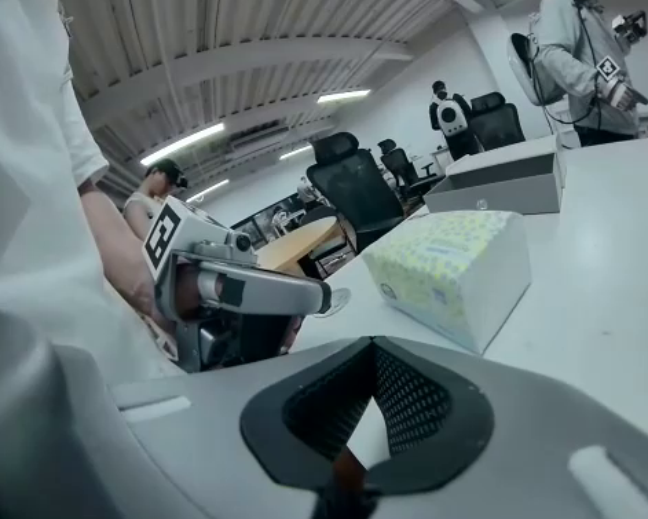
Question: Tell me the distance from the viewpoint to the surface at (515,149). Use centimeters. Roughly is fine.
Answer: Maybe 29 centimeters.

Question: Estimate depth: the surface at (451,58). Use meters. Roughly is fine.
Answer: Roughly 2.15 meters.

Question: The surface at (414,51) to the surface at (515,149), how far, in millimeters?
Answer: That's roughly 4481 millimeters.

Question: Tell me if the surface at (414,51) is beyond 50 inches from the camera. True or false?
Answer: true

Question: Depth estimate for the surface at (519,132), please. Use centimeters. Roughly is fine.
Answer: Maybe 111 centimeters.

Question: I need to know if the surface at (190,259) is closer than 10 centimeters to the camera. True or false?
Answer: false

